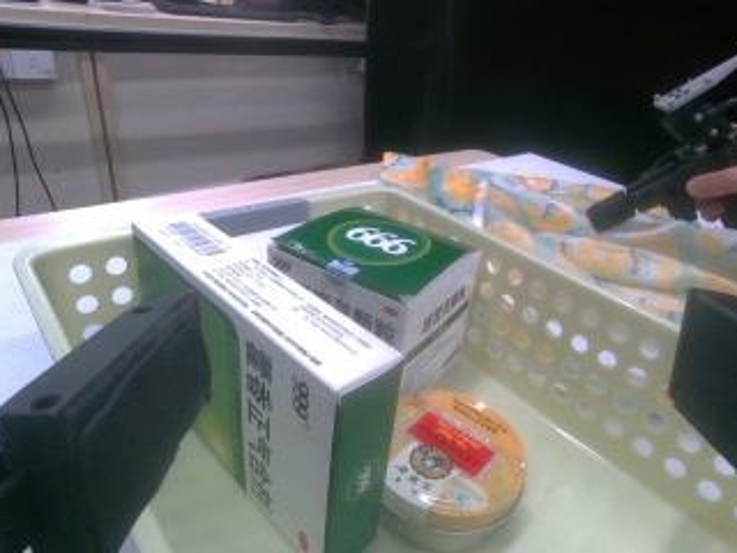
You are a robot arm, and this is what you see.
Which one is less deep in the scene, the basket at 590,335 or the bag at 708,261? The basket.
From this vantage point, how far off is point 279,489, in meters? 0.187 m.
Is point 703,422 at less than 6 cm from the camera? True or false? False.
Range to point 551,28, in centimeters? 107.8 cm.
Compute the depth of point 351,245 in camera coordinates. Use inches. 10.0 in.
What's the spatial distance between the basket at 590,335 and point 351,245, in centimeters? 12.6 cm.
